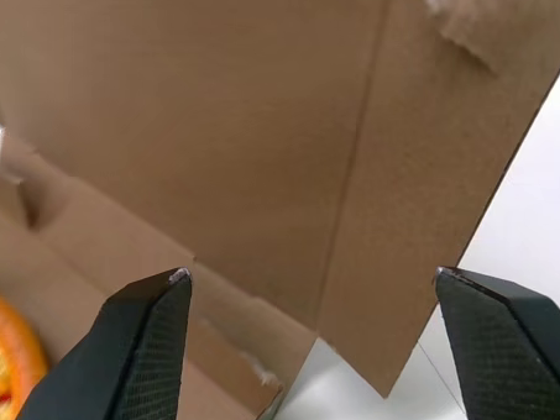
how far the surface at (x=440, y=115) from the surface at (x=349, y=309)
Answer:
0.076 m
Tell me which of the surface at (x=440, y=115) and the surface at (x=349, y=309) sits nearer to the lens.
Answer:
the surface at (x=440, y=115)
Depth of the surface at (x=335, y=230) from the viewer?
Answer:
0.137 m
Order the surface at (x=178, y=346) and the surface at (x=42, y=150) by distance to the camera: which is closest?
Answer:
the surface at (x=178, y=346)
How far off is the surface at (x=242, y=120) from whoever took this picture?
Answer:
0.135 m
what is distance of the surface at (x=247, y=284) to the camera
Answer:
0.191 m
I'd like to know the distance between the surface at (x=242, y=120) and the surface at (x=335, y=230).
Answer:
0.040 m
